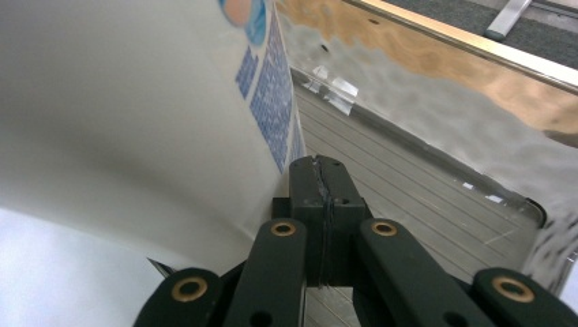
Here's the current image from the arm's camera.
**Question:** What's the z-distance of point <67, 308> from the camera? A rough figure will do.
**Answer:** about 7 in

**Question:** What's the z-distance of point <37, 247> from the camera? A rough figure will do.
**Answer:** about 7 in

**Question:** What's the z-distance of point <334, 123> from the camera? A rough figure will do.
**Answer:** about 8 in

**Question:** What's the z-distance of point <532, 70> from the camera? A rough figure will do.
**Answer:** about 5 in

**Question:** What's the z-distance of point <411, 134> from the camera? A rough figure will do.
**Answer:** about 8 in

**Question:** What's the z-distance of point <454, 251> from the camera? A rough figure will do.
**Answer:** about 6 in

